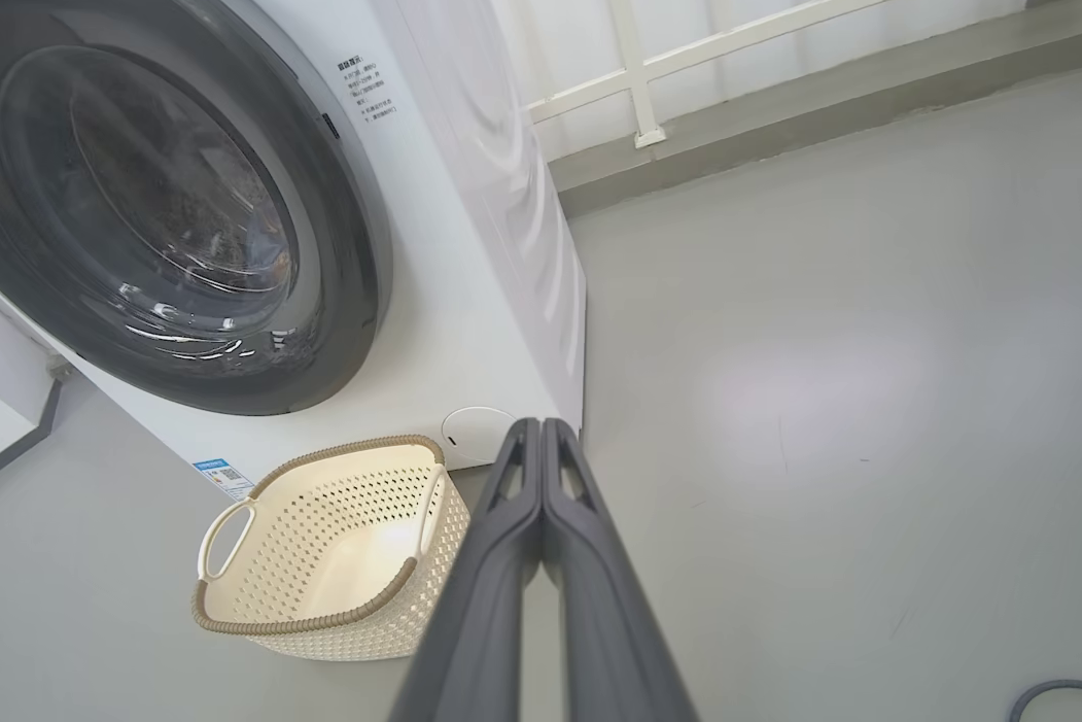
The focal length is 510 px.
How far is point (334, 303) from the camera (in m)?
0.47
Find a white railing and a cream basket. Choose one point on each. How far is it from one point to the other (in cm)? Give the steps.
White railing: pixel (632, 81), depth: about 118.1 cm
Cream basket: pixel (325, 586), depth: about 65.0 cm
Gap in the image plane: about 106.0 cm
Depth gap = 118.1 - 65.0 = 53.1 cm
Total distance = sqrt(gap in the image plane^2 + depth gap^2) = sqrt(106.0^2 + 53.1^2) = 118.6 cm
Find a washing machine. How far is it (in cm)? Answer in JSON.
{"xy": [262, 262], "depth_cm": 61.8}
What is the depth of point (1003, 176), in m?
0.77
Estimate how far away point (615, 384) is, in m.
0.74
